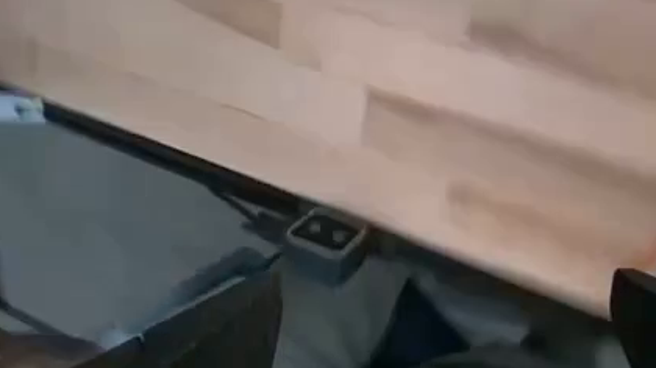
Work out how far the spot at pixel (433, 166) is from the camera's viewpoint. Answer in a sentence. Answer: The distance from the camera to the spot at pixel (433, 166) is 33.0 cm.
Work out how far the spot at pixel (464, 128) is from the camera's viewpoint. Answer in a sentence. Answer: The distance from the camera to the spot at pixel (464, 128) is 31.1 cm.
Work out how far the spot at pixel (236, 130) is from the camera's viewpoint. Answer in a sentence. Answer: The distance from the camera to the spot at pixel (236, 130) is 40.6 cm.
